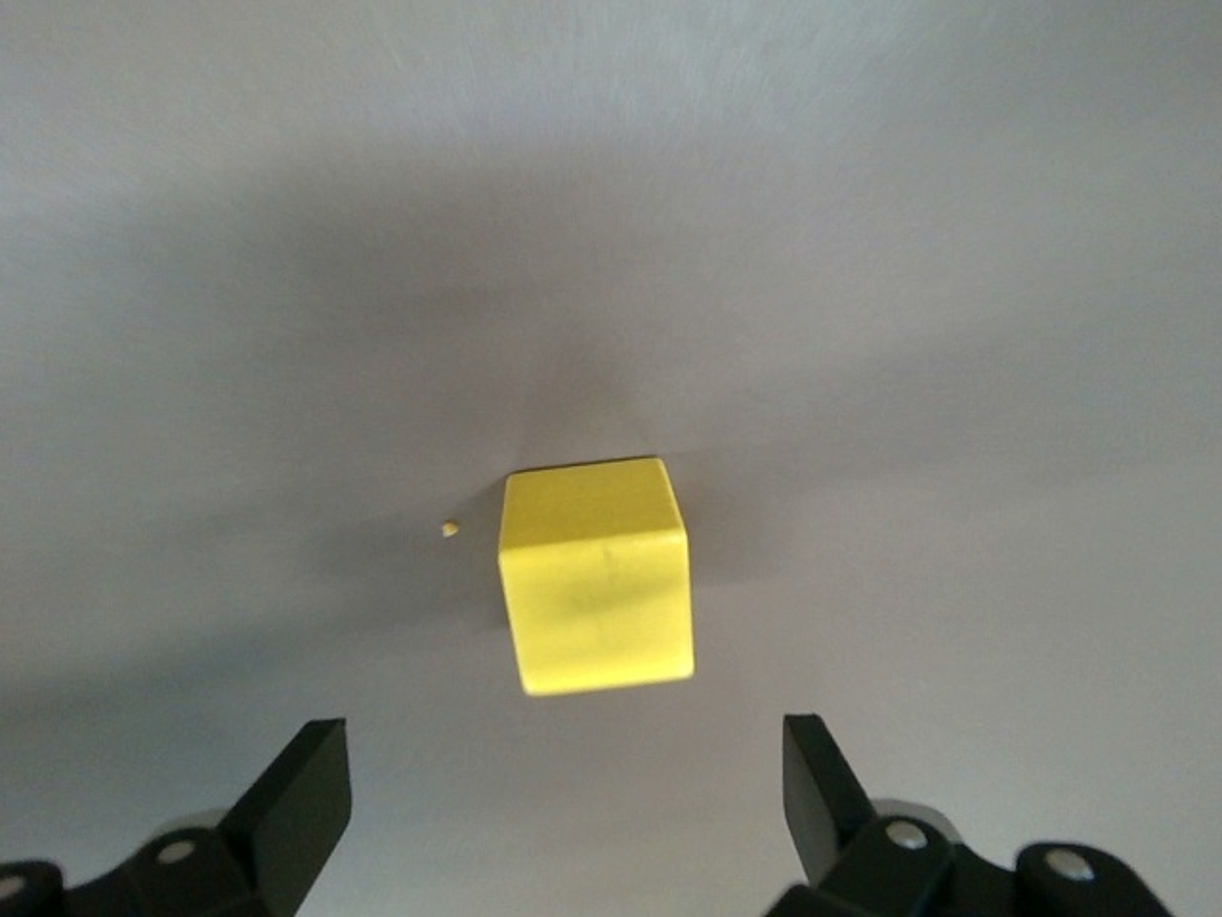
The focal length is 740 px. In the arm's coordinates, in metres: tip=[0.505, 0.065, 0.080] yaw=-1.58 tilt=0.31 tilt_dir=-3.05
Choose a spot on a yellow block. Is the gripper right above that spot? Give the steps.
Yellow block: at (596, 581)
Going straight down, the gripper lands at: (568, 637)
Offset right in the image ≈ 0.008 m
Offset up in the image ≈ 0.017 m
Image right, in the arm's axes = (cos(yaw), sin(yaw)) = (cos(-1.58), sin(-1.58)) = (-0.009, -1.000)
Image up, in the arm's axes = (-sin(yaw), cos(yaw)) = (1.000, -0.009)
Move = offset right · image right + offset up · image up = 0.008 · (-0.009, -1.000) + 0.017 · (1.000, -0.009) = (0.017, -0.008) m
Goal = tip + move = (0.505, 0.065) + (0.017, -0.008) = (0.522, 0.057) m
Length of the move = √(0.017² + (-0.008)²) = 0.019 m
Lined up (within 0.02 m)? 0.019 < 0.02, so yes
